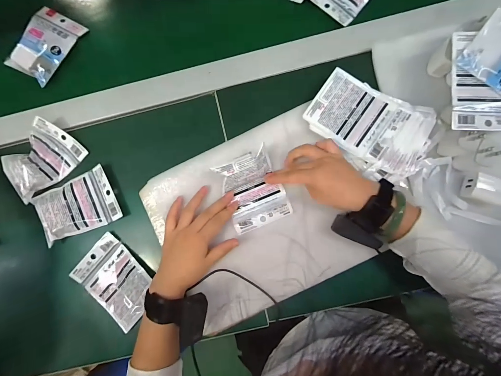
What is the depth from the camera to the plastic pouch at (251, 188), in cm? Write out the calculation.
Edges: (238, 157), (267, 224)
True span across the line of sight ≈ 11.5 cm
Apparent span = √((267 - 238)² + (224 - 157)²) = 73 px
Focal length ≈ 260 px
Depth = focal length × true span / apparent span = 260 × 11.5 / 73 = 41.0 cm
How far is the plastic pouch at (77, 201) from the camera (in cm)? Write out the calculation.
Edges: (40, 221), (113, 190)
True span across the line of sight ≈ 13.2 cm
Apparent span = √((113 - 40)² + (221 - 190)²) = 79 px
Depth = focal length × true span / apparent span = 260 × 13.2 / 79 = 43.4 cm
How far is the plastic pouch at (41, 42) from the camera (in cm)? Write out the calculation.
Edges: (66, 16), (29, 75)
True span across the line of sight ≈ 12.8 cm
Apparent span = √((66 - 29)² + (75 - 16)²) = 70 px
Depth = focal length × true span / apparent span = 260 × 12.8 / 70 = 47.5 cm
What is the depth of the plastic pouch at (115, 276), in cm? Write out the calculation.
Edges: (83, 257), (141, 317)
True span across the line of sight ≈ 13.9 cm
Apparent span = √((141 - 83)² + (317 - 257)²) = 83 px
Depth = focal length × true span / apparent span = 260 × 13.9 / 83 = 43.5 cm
